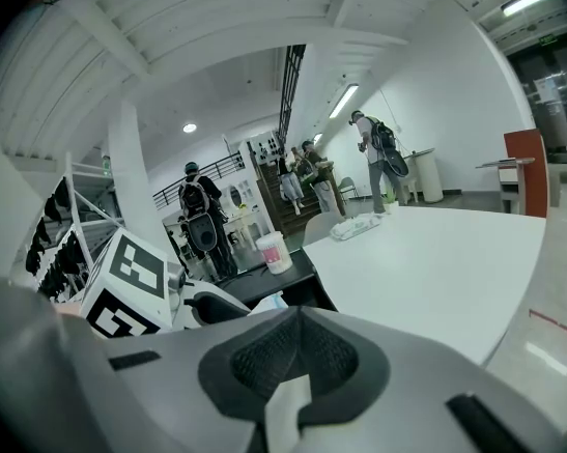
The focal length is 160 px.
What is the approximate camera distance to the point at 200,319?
0.517 feet

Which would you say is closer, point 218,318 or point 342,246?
point 218,318

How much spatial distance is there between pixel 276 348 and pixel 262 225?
11.503 ft

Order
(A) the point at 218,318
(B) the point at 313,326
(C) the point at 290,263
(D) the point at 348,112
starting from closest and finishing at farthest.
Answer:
(B) the point at 313,326
(A) the point at 218,318
(C) the point at 290,263
(D) the point at 348,112

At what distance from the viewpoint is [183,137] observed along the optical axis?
16.019 feet

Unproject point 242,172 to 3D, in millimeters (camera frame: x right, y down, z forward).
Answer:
(-1525, -1957, 5519)

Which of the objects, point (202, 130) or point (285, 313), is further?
point (202, 130)

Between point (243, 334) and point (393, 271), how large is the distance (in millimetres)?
316

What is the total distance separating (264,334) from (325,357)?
38 mm

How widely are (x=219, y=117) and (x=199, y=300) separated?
259.40 inches

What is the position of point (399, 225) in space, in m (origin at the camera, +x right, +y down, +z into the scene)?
(0.393, -0.006, 0.450)

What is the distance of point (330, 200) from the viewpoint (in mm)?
2634

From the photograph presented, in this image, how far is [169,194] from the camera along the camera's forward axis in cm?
540.6

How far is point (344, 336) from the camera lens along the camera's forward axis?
6.2 cm

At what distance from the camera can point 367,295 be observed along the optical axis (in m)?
0.239

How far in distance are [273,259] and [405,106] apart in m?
3.173

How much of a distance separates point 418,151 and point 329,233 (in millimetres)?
2469

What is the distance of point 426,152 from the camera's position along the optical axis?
5.271ft

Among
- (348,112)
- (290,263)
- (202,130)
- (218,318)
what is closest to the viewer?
(218,318)

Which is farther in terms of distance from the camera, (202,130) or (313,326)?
(202,130)

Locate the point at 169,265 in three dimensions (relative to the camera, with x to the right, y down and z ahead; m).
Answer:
(-0.130, 0.043, 0.156)

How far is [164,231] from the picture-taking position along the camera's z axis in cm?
132.4

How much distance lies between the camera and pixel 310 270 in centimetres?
27.3
